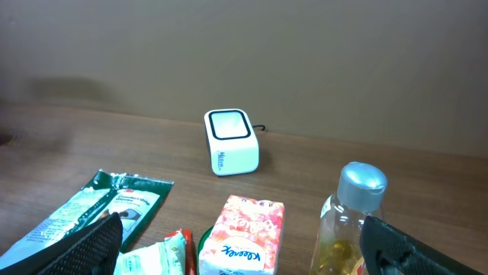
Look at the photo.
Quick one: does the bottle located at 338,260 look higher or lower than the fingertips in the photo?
In the photo, the bottle located at 338,260 appears lower than the fingertips.
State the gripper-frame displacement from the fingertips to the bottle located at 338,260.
To get to the bottle located at 338,260: 0.075 meters to the right, 0.096 meters down and 0.064 meters forward.
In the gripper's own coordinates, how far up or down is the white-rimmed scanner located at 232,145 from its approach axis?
The up/down move of the end effector in its own frame that lines it up with the white-rimmed scanner located at 232,145 is 0.127 meters down.
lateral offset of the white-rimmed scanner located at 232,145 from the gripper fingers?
About 0.018 meters to the left.
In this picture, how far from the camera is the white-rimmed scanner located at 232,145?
I'd estimate 0.443 meters.
